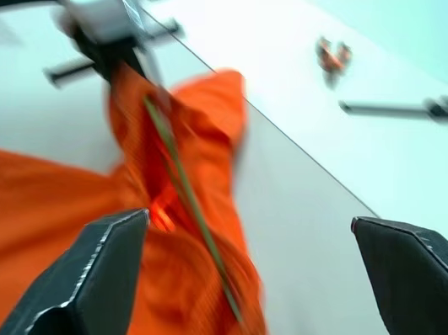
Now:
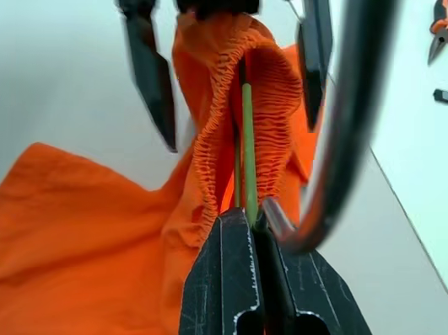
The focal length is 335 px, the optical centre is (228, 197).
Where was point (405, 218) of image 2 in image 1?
[354, 197]
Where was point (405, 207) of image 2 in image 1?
[351, 189]
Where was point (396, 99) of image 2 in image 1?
[313, 116]
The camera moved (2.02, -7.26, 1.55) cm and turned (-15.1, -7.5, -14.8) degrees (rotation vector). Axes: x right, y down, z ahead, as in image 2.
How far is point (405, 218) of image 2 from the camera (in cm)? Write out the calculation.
Match in image 1: (354, 197)
Lens distortion: small
Without the rotation = (354, 197) rotated by (15.1, 7.5, 14.8) degrees = (418, 146)
Shift in y = 146 - 218 = -72 px
Pixels from centre = 146 - 197 = -51 px
Depth = (focal length * move down - pixels from centre * move ahead) / shift = (335 * (-7.26) - (-51) * 1.55) / (-72) = (-2432.1 - (-79.05)) / (-72) = -2353.05 / (-72) = 32.7 cm
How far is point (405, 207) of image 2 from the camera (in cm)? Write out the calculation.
Match in image 1: (351, 189)
Lens distortion: small
Without the rotation = (351, 189) rotated by (15.1, 7.5, 14.8) degrees = (418, 137)
Shift in y = 137 - 207 = -70 px
Pixels from centre = 137 - 197 = -60 px
Depth = (focal length * move down - pixels from centre * move ahead) / shift = (335 * (-7.26) - (-60) * 1.55) / (-70) = (-2432.1 - (-93)) / (-70) = -2339.1 / (-70) = 33.4 cm
